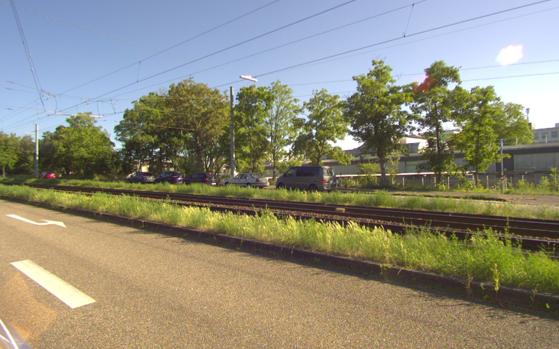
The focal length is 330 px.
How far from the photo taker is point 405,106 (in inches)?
1141

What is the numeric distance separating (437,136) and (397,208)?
18.1 metres

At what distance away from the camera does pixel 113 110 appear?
82.2ft

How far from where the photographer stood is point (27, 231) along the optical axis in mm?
8276

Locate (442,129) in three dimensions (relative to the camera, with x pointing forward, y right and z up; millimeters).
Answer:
(27165, 13193, 3564)

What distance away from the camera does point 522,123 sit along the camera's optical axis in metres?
79.2

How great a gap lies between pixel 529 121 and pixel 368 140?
244ft

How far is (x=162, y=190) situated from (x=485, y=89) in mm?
24881

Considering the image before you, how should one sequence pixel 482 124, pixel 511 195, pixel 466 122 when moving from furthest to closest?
pixel 466 122
pixel 482 124
pixel 511 195

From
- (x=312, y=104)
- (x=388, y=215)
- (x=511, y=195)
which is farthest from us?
(x=312, y=104)

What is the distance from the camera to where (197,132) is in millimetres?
41183

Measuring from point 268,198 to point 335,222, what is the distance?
7.20 meters

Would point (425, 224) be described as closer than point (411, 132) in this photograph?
Yes

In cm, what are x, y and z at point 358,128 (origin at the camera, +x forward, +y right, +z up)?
(2526, 596, 336)

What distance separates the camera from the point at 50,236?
24.8ft

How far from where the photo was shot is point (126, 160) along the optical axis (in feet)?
187

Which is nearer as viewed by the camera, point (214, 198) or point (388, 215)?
point (388, 215)

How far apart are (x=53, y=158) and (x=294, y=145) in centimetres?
7016

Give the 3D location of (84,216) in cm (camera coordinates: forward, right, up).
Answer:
(1086, -650, -137)

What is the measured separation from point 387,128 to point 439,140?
4362 millimetres

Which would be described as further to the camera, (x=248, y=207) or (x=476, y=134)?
(x=476, y=134)

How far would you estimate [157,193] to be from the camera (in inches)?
888

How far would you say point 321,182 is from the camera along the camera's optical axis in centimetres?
2297
